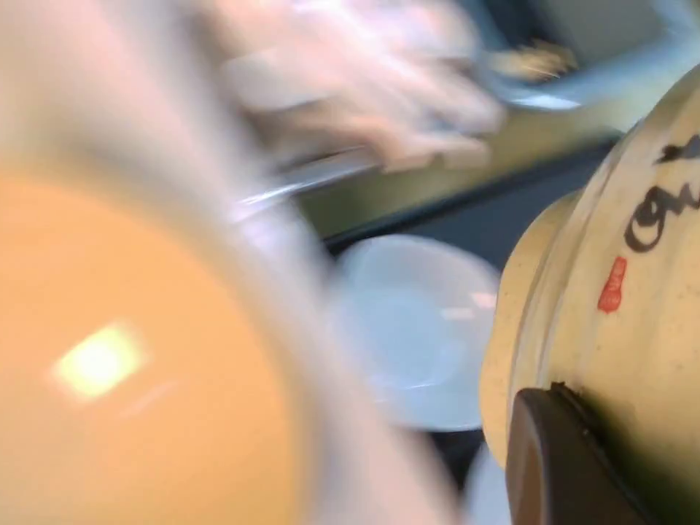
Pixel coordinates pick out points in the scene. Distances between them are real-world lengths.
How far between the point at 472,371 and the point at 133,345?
0.238 metres

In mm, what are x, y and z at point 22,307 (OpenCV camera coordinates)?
(-142, 19, 282)

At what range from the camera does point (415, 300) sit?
0.448 meters

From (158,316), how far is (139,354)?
1.9 cm

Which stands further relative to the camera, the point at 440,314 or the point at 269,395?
the point at 440,314

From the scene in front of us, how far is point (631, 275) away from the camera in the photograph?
0.318 feet

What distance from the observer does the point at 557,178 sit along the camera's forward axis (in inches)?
21.92

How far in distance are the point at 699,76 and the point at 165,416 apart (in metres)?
0.253

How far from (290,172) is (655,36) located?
0.378 meters

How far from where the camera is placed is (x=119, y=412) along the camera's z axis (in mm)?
292

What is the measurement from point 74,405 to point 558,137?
45.3 centimetres

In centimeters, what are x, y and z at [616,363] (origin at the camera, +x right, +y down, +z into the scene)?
(3.9, 1.5, 9.8)

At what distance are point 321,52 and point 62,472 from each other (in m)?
0.258

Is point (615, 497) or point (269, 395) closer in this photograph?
point (615, 497)

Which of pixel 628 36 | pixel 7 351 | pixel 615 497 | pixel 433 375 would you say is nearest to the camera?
pixel 615 497

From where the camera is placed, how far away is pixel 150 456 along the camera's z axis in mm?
288

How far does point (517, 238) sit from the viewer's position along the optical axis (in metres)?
0.520

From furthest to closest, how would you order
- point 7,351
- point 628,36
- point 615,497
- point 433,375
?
point 628,36 → point 433,375 → point 7,351 → point 615,497

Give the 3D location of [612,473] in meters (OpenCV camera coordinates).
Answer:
(0.036, 0.029, 0.090)

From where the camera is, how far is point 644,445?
0.091 m

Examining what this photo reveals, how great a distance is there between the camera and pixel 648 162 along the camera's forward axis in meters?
0.100

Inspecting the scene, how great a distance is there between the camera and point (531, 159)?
0.557 meters

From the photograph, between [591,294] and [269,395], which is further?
[269,395]
